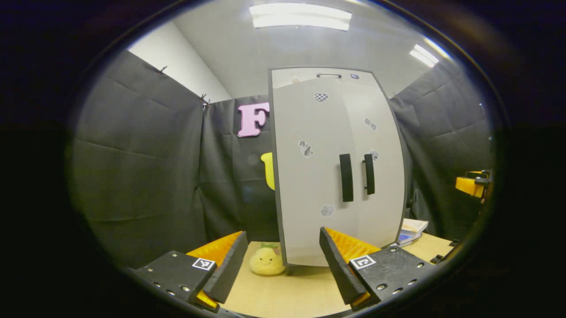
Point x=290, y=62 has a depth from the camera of 201.9 cm.
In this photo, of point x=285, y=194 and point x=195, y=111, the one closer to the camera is point x=285, y=194.
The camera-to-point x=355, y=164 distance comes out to 46.0 cm.
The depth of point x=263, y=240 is 97.7 cm.
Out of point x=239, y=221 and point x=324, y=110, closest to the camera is point x=324, y=110.
